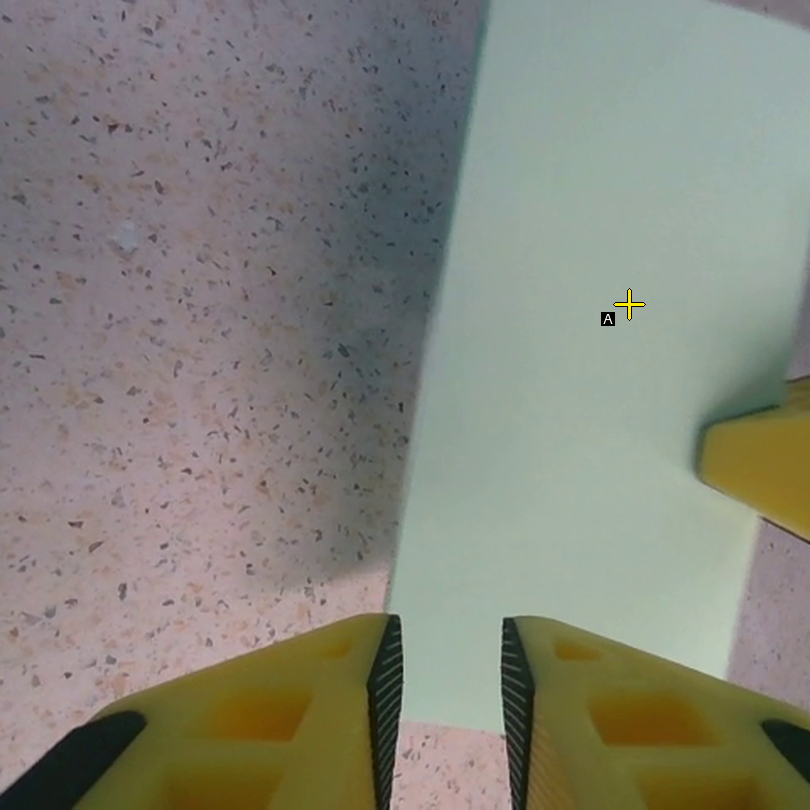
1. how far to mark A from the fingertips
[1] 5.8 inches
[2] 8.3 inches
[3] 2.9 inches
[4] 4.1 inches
[4]
